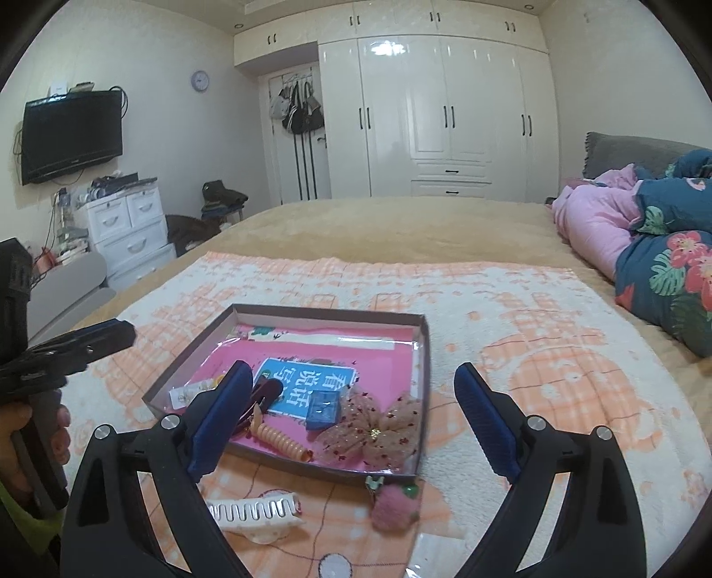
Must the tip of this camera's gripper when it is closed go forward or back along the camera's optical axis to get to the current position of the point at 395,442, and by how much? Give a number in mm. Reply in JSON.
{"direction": "forward", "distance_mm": 62}

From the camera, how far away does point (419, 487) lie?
7.17 inches

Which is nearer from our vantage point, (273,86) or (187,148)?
(187,148)

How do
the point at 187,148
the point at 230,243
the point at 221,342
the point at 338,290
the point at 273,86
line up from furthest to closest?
the point at 273,86 > the point at 187,148 > the point at 230,243 > the point at 338,290 > the point at 221,342

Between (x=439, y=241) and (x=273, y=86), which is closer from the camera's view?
(x=439, y=241)

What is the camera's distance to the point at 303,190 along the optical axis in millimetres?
3202

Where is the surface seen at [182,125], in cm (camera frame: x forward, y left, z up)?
(167.5, 146.7, 144.0)

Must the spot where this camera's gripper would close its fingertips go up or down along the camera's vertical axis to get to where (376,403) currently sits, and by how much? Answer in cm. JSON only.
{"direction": "down", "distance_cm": 7.1}

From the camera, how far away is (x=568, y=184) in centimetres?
74.2

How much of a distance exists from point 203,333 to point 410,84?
2679mm

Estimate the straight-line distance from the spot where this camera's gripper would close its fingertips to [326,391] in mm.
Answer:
152

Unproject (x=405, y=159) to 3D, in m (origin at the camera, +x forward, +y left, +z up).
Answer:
(2.333, -0.488, 1.257)

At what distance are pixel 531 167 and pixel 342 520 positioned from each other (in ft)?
9.594

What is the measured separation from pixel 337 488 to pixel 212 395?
17.3 cm

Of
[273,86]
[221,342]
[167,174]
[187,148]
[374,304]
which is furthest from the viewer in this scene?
[273,86]

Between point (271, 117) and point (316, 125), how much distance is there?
0.650 meters

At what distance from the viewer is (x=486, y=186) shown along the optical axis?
7.415 feet

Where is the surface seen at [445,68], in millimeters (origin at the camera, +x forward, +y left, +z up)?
(1800, -862, 2093)

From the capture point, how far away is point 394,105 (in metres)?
2.102

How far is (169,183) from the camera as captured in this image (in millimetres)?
1705

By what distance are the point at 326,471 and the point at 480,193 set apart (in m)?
2.693

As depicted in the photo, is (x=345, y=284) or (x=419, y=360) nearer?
(x=419, y=360)

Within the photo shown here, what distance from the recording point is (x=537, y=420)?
65 mm

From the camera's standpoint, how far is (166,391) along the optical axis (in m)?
0.264

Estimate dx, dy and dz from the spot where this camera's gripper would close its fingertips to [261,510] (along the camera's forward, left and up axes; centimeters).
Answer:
(1.3, 6.7, -12.1)

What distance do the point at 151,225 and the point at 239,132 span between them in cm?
183.0

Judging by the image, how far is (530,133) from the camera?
1.884 m
